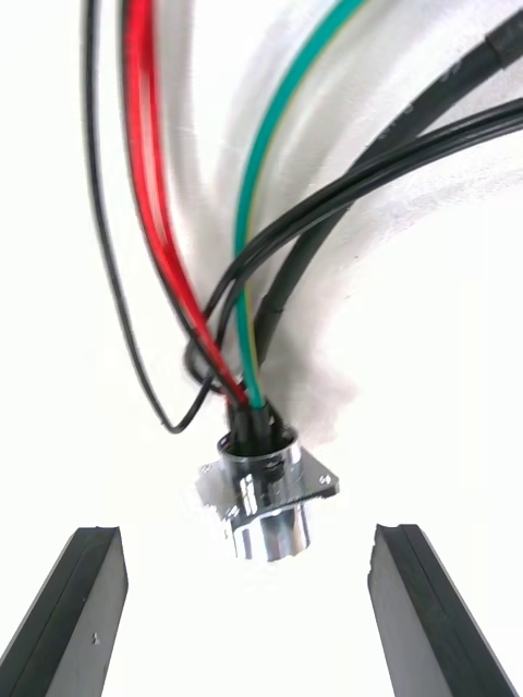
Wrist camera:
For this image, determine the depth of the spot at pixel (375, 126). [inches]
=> 2.9in.
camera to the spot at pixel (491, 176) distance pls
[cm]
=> I'd say 7.8cm.
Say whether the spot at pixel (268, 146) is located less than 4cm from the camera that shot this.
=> no
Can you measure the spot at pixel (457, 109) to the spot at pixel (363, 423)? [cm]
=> Close to 7.6cm.
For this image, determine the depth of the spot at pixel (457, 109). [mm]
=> Somewhere near 73mm.
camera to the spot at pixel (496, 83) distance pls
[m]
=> I'd estimate 0.069m.
